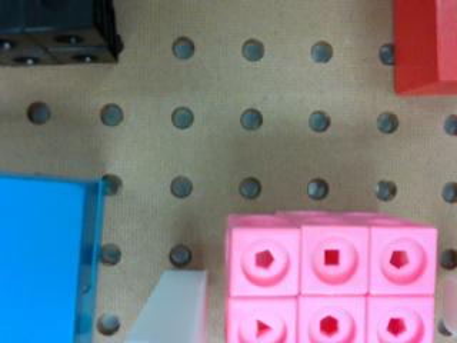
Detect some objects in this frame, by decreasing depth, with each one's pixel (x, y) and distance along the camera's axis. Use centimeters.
1. black cube block: [73, 55]; 14.5 cm
2. pink cube block: [373, 219]; 14.5 cm
3. black cube block: [14, 57]; 14.4 cm
4. pink cube block: [363, 219]; 14.2 cm
5. red block: [426, 30]; 14.1 cm
6. blue block: [50, 229]; 12.9 cm
7. pink cube block: [322, 319]; 12.9 cm
8. pink cube block: [402, 319]; 12.8 cm
9. pink cube block: [403, 253]; 12.8 cm
10. pink cube block: [263, 252]; 12.5 cm
11. pink cube block: [334, 246]; 12.5 cm
12. pink cube block: [272, 319]; 12.3 cm
13. black cube block: [12, 36]; 12.2 cm
14. black cube block: [50, 23]; 11.9 cm

